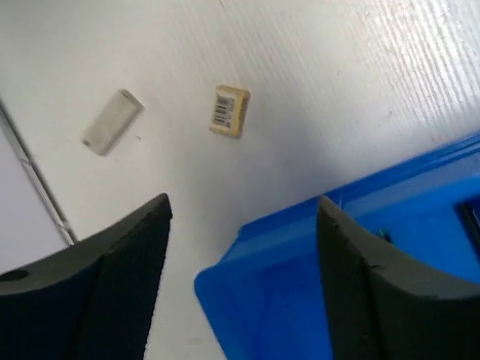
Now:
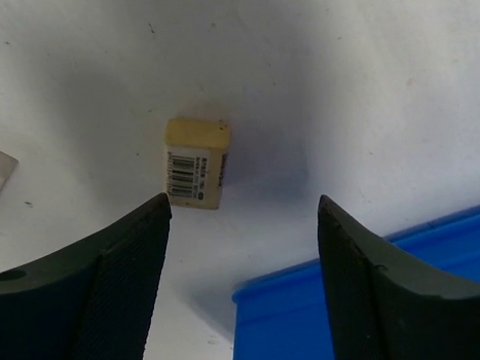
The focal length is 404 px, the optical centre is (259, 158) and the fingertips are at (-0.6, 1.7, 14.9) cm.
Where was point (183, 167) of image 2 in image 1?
[221, 103]
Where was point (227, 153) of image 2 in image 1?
[247, 99]
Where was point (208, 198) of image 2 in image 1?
[232, 126]
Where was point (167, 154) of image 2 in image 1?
[215, 95]
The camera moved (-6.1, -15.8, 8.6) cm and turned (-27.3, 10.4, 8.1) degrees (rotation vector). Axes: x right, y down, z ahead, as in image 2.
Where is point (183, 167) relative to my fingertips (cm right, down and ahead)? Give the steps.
In image 1: (221, 103)
Lens distortion: small
Without the rotation = (221, 103) rotated by (27.3, -10.4, -8.1) degrees = (102, -119)
Shift in y = -119 − 167 = -286 px
Pixels from centre = -119 − 158 = -277 px
Depth = (focal length × move down − pixels from centre × move ahead) ÷ shift = (404 × (-15.8) − (-277) × 8.6) ÷ (-286) = (-6383.2 − (-2382.2)) ÷ (-286) = -4001 ÷ (-286) = 14.0 cm
Right of the camera = (x − centre x) × depth ÷ focal length = (183 − 259) × 14.0 ÷ 404 = -2.6 cm
Down from the camera = (y − centre y) × depth ÷ focal length = (167 − 158) × 14.0 ÷ 404 = 0.3 cm
From the fingertips = (right, down, depth) − fingertips = (-2.6, 0.3, 14.0) − (-0.6, 1.7, 14.9) = (-2.0, -1.4, -0.9) cm
If I closed now, would that point be between the fingertips? maybe
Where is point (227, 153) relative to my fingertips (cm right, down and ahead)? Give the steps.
In image 1: (247, 99)
Lens distortion: small
Without the rotation = (247, 99) rotated by (27.3, -10.4, -8.1) degrees = (134, -127)
Shift in y = -127 − 153 = -280 px
Pixels from centre = -127 − 158 = -285 px
Depth = (focal length × move down − pixels from centre × move ahead) ÷ shift = (404 × (-15.8) − (-285) × 8.6) ÷ (-280) = (-6383.2 − (-2451)) ÷ (-280) = -3932.2 ÷ (-280) = 14.0 cm
Right of the camera = (x − centre x) × depth ÷ focal length = (227 − 259) × 14.0 ÷ 404 = -1.1 cm
Down from the camera = (y − centre y) × depth ÷ focal length = (153 − 158) × 14.0 ÷ 404 = -0.2 cm
From the fingertips = (right, down, depth) − fingertips = (-1.1, -0.2, 14.0) − (-0.6, 1.7, 14.9) = (-0.5, -1.9, -0.9) cm
If I closed now, would that point be between the fingertips? no
